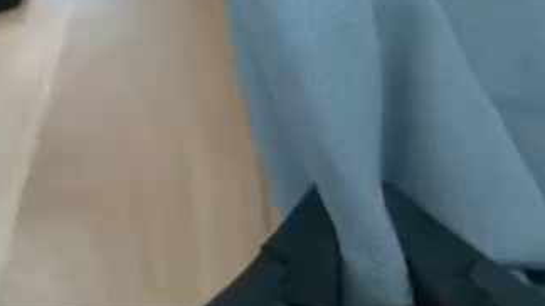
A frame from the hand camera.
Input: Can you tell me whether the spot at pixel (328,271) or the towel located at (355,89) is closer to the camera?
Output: The spot at pixel (328,271) is closest.
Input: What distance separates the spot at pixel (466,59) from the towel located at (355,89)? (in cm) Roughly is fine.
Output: 4 centimeters
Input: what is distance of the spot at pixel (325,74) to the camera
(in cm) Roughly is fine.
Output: Looks like 10 centimeters.
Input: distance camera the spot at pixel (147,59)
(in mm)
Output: 158 millimeters, roughly.
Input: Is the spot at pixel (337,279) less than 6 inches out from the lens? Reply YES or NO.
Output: YES
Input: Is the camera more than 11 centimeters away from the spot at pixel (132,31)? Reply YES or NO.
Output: YES
